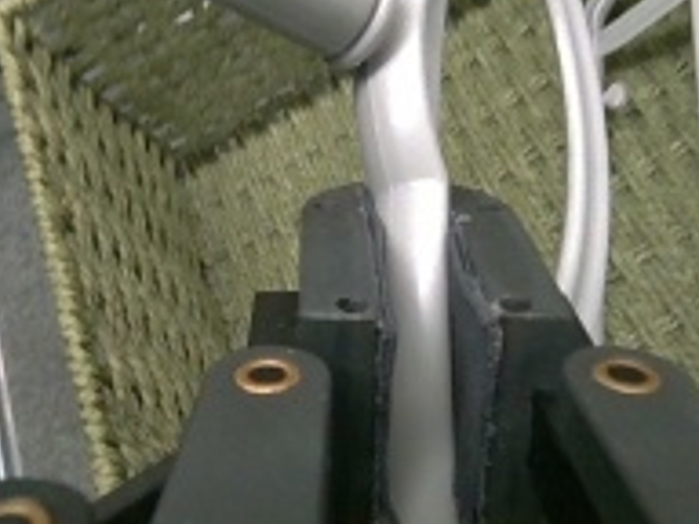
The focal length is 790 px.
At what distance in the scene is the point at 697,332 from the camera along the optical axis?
10.28 inches

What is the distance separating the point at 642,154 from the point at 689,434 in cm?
24.0

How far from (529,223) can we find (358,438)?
22.2 centimetres

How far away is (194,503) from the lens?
0.06 m

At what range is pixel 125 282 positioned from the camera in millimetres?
240

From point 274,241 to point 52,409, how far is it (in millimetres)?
829

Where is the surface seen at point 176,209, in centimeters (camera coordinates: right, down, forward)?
(-7.1, -2.2, 32.1)

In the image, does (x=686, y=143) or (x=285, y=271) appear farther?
(x=285, y=271)

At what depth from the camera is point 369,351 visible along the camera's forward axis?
80mm

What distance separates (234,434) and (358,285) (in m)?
0.03

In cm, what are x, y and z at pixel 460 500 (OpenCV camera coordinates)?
(1.2, 2.6, 8.9)

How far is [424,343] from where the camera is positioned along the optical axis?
0.09 meters

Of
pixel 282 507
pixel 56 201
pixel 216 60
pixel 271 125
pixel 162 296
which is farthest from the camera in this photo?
pixel 271 125

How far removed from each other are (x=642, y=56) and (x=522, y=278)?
24.7 cm

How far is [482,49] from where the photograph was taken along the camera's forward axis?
1.064 feet

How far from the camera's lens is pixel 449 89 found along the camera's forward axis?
322 mm

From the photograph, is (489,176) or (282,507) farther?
(489,176)

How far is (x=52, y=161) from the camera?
232 mm

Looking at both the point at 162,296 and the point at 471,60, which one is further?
the point at 471,60

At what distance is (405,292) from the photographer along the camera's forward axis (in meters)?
0.09

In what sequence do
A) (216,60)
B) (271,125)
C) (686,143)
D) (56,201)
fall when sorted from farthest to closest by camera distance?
1. (271,125)
2. (216,60)
3. (686,143)
4. (56,201)

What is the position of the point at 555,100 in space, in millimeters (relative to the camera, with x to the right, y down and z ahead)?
(79, -63, 305)

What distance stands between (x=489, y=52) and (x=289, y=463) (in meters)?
0.29
